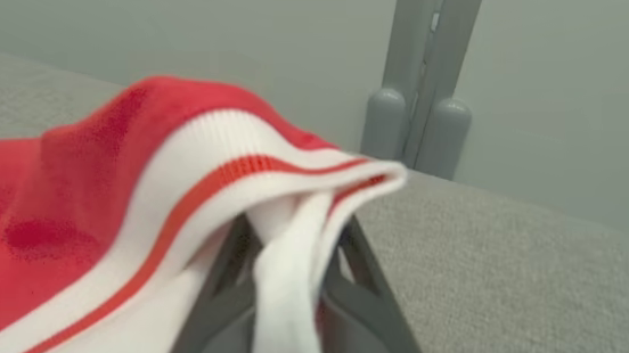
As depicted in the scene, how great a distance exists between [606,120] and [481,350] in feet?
1.284

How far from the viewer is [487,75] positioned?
55.0cm

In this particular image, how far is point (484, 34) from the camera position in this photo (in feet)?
1.726

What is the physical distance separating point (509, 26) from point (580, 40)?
0.060m

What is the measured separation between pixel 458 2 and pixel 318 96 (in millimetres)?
178

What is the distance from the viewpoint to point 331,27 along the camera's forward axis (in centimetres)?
56.7

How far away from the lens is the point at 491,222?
0.305 m

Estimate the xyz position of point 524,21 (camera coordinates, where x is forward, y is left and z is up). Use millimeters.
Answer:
(507, -185, 137)

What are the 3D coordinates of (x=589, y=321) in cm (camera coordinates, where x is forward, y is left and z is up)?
(25.3, -11.9, -6.3)

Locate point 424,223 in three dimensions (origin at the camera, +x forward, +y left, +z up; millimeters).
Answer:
(293, -56, -24)

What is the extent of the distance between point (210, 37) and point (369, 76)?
18.1cm

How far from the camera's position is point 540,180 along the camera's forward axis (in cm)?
60.4

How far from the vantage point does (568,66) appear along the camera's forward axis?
0.521 m

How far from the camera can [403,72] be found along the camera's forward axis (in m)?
0.574

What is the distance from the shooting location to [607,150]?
558mm

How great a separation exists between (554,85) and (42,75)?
17.33 inches

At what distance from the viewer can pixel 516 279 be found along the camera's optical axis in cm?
26.9
